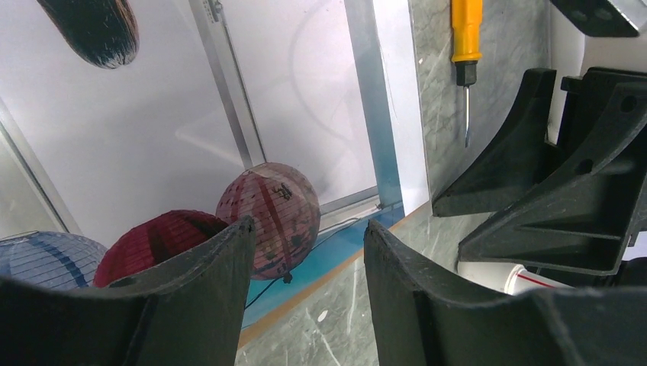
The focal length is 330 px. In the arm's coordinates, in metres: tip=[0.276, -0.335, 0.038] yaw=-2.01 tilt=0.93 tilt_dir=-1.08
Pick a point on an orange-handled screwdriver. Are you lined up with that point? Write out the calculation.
Orange-handled screwdriver: at (465, 53)
Where the gripper would land, going straight down: (285, 214)
Gap right in the image ~ 0.131 m
Gap up in the image ~ 0.090 m
Image right, in the arm's axes = (cos(yaw), sin(yaw)) = (cos(-2.01), sin(-2.01)) = (-0.425, -0.905)
Image up, in the arm's axes = (-sin(yaw), cos(yaw)) = (0.905, -0.425)
Move = gap right * image right + gap up * image up = 0.131 * (-0.425, -0.905) + 0.090 * (0.905, -0.425) = (0.026, -0.157) m
New position = tip + move = (0.276, -0.335) + (0.026, -0.157) = (0.302, -0.492) m
Distance to move = sqrt(0.026**2 + (-0.157)**2) = 0.159 m
Lined up (within 0.02 m)? 0.159 >= 0.02, so no
